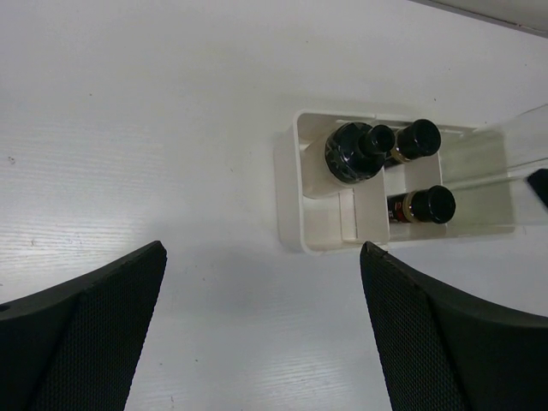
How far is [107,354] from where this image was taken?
9.8 centimetres

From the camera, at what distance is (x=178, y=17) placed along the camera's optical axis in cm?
38.5

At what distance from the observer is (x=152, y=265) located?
134mm

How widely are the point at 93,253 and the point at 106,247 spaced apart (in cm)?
1.3

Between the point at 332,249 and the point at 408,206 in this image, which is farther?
the point at 408,206

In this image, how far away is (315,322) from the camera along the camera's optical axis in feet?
1.33

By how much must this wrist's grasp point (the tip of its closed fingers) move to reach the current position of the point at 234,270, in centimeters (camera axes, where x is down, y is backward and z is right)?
(5.2, -22.9, -3.9)

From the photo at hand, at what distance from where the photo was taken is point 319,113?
0.33 m

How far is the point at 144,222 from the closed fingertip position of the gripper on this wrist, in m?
0.24

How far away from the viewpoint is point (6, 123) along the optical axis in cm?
31.7

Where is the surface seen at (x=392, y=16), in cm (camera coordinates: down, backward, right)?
(-28.9, -50.1, 17.8)

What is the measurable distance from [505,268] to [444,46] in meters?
0.37

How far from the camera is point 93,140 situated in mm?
342

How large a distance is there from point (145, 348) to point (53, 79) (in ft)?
0.94

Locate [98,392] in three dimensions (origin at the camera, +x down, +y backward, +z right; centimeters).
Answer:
(5.2, -9.3, -4.9)

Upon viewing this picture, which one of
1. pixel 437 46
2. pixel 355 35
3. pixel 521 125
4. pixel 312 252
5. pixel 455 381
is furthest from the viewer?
pixel 437 46

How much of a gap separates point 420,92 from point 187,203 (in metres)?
0.38

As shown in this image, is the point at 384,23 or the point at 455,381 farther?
the point at 384,23

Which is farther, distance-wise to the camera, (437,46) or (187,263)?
(437,46)

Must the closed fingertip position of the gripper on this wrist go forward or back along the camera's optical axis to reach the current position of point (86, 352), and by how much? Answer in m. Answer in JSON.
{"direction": "back", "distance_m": 0.062}

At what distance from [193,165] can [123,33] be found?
0.16m

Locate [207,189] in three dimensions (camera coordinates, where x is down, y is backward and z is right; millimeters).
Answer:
(-21, -377, -74)

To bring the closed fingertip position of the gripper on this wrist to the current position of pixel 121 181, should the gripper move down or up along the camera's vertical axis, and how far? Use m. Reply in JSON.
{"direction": "up", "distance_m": 0.044}

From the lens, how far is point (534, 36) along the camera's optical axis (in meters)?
0.62

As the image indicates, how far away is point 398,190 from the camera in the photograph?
464 mm

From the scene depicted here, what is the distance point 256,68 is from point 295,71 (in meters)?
0.05

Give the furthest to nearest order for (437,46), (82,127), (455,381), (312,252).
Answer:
1. (437,46)
2. (82,127)
3. (312,252)
4. (455,381)
